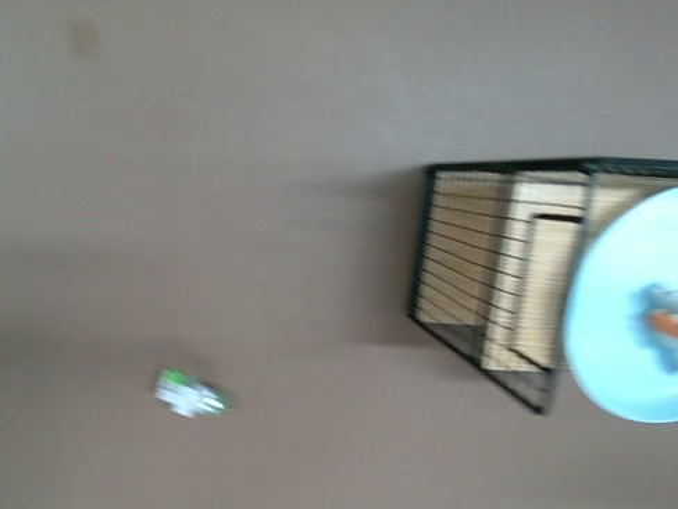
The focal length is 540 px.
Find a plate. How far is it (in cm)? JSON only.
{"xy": [624, 335], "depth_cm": 41.5}
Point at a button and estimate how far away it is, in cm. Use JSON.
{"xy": [673, 320], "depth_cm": 39.2}
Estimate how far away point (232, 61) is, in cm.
49.1
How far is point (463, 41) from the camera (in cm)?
50.1
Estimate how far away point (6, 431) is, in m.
0.575
